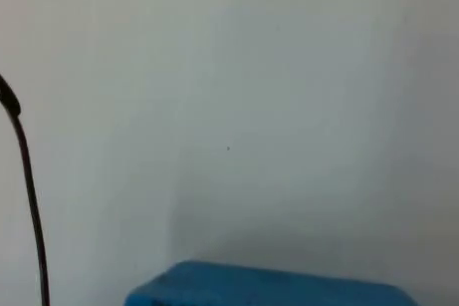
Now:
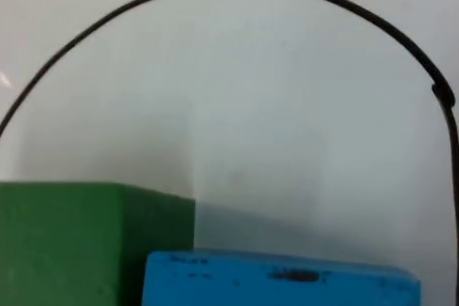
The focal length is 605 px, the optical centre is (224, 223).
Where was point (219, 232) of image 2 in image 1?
out of view
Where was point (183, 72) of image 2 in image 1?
out of view
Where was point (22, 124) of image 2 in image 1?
out of view
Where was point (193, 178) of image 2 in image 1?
out of view
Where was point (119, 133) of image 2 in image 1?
out of view
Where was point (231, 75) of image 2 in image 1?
out of view
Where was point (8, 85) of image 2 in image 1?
out of view
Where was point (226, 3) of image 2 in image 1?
out of view
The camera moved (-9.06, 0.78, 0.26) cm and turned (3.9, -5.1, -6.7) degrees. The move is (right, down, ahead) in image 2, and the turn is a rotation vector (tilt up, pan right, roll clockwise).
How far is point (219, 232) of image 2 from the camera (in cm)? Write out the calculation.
Same point in image 1: out of view, so can't triangulate
Depth ≈ 16.7 cm
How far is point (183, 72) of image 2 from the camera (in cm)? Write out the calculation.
Same point in image 1: out of view, so can't triangulate
Depth ≈ 17.5 cm
